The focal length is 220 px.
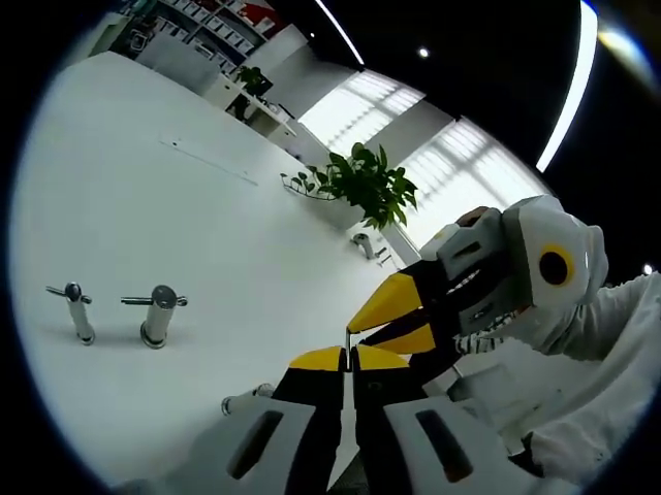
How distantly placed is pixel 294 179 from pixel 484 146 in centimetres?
268.7

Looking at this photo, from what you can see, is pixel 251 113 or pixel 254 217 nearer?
pixel 254 217

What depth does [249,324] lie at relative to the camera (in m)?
0.227

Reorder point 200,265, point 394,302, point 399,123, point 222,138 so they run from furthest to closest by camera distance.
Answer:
point 399,123, point 222,138, point 200,265, point 394,302

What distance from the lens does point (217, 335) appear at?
181 mm

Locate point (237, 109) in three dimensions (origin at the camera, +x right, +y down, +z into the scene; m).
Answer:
(-1.718, -2.257, 2.600)

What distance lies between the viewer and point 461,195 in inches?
87.64

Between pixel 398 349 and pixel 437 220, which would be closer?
pixel 398 349

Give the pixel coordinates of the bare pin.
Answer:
[246, 400]

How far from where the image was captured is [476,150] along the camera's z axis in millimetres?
2190

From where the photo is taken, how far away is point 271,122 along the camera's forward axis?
274.1 centimetres

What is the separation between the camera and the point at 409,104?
271.2 centimetres

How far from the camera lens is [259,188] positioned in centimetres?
52.2

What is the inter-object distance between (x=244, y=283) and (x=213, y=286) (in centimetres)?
5.2

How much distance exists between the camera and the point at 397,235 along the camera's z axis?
244.5 cm

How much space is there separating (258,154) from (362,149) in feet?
1.318

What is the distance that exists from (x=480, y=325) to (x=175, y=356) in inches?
9.67

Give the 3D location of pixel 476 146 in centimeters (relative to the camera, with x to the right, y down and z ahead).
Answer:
(168.0, -134.9, 219.3)
